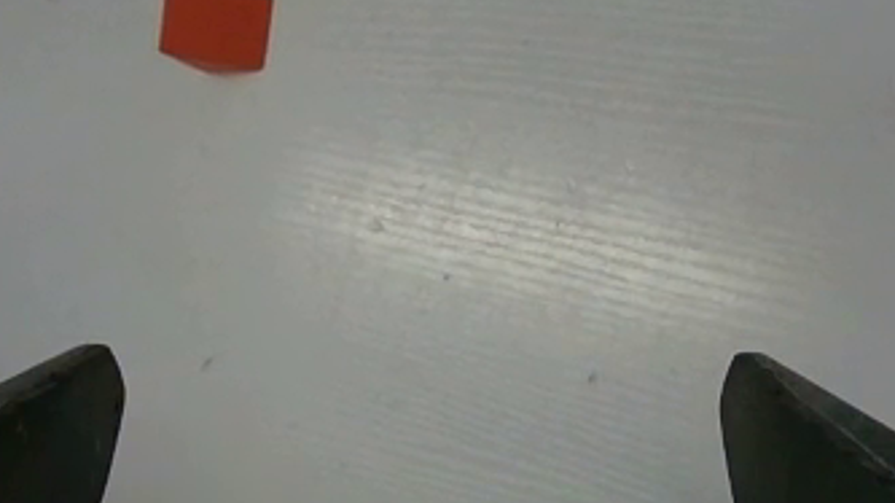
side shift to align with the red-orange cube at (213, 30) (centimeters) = 8.4 left
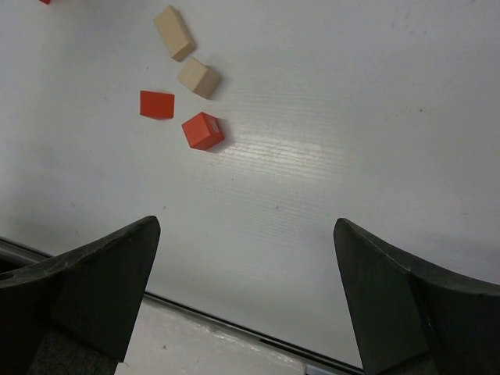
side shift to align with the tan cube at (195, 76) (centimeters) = 6.1 left
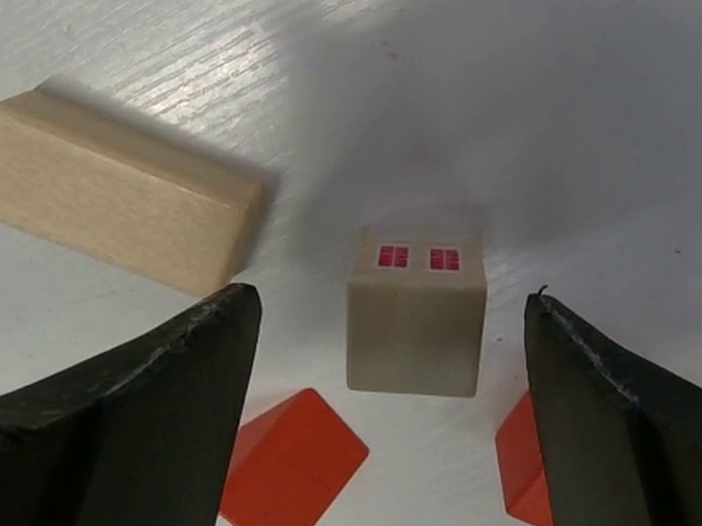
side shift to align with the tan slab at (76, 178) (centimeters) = 6.9 left
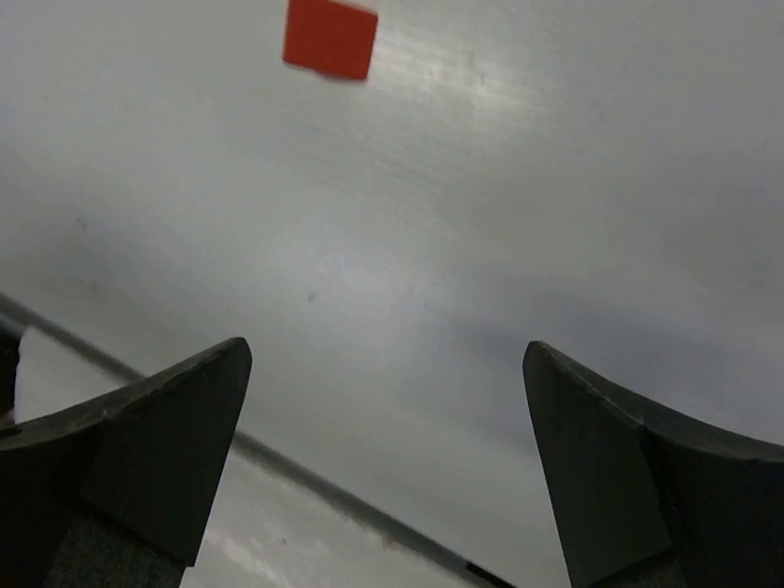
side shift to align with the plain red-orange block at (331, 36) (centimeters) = 2.6 left
